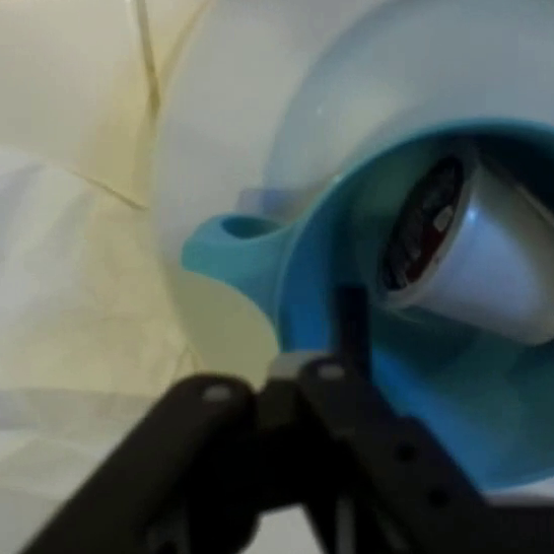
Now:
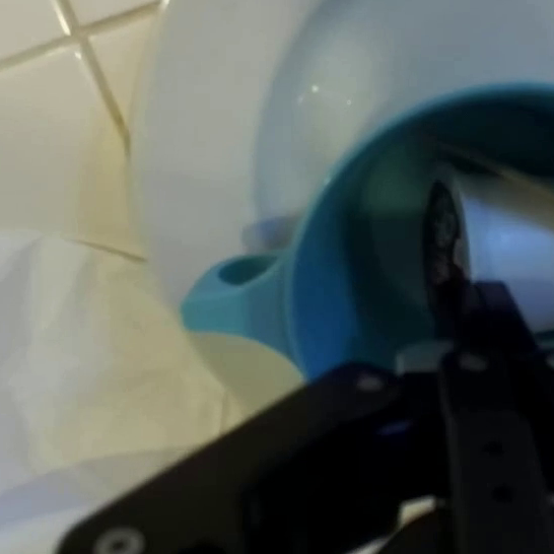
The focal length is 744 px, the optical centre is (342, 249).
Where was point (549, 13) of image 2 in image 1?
out of view
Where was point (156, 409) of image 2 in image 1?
[113, 353]
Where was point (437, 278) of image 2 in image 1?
moved
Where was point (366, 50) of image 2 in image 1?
[402, 63]
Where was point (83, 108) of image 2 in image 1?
[119, 49]
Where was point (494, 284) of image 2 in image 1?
moved
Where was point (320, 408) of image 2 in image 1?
on the gripper
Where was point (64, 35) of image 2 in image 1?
out of view
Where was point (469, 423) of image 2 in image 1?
on the gripper
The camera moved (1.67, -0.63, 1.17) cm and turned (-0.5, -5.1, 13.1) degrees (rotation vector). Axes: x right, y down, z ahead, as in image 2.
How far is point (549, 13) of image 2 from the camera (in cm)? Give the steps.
In image 1: out of view, so can't triangulate
Depth by eye ≈ 19.7 cm
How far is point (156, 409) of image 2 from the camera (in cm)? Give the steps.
In image 1: (113, 353)
Lens distortion: small
Without the rotation = (113, 353) rotated by (0.5, 5.1, -13.1) degrees = (211, 385)
Shift in x = 211 - 156 = 55 px
Pixels from centre = 211 - 342 = -131 px
Depth = (focal length * move right - pixels from centre * move ahead) / shift = (744 * 1.67 - (-131) * 1.17) / 55 = (1242.48 - (-153.27)) / 55 = 1395.75 / 55 = 25.4 cm
